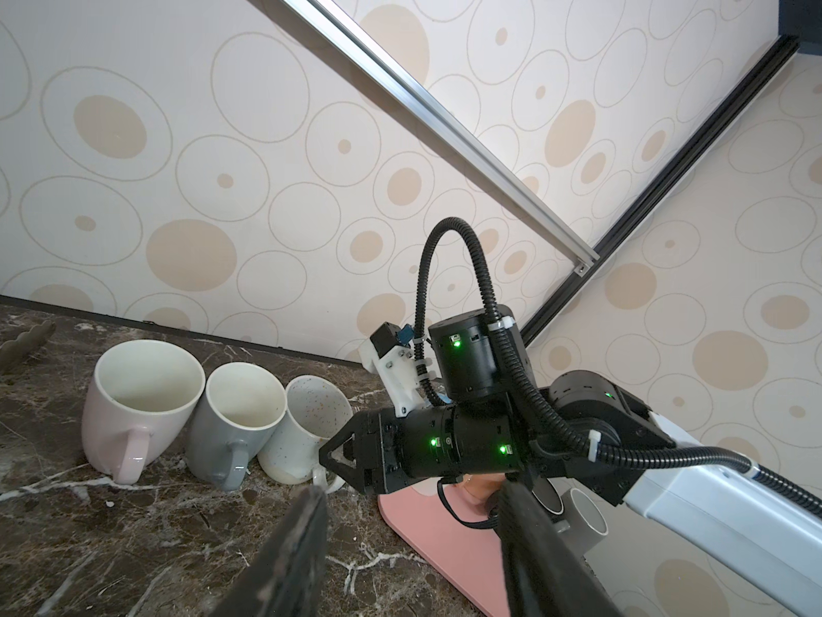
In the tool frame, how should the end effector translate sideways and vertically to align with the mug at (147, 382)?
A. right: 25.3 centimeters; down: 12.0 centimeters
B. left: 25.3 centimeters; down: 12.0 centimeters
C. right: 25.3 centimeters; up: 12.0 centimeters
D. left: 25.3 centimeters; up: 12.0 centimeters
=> B. left: 25.3 centimeters; down: 12.0 centimeters
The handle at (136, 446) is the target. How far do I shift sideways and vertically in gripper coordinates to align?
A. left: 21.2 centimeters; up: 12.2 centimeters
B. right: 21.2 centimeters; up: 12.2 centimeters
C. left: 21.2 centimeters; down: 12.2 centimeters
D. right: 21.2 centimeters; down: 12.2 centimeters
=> C. left: 21.2 centimeters; down: 12.2 centimeters
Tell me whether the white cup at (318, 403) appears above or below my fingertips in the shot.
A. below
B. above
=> B. above
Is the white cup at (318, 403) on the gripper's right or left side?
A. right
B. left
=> B. left
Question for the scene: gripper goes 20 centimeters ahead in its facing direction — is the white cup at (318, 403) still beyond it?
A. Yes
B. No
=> A. Yes
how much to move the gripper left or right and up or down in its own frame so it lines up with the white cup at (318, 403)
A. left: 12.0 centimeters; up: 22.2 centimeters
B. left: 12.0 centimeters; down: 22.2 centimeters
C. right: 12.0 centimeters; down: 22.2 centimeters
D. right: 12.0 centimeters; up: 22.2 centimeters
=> B. left: 12.0 centimeters; down: 22.2 centimeters
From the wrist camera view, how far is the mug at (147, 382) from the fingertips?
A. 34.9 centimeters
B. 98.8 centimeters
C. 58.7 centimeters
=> A. 34.9 centimeters
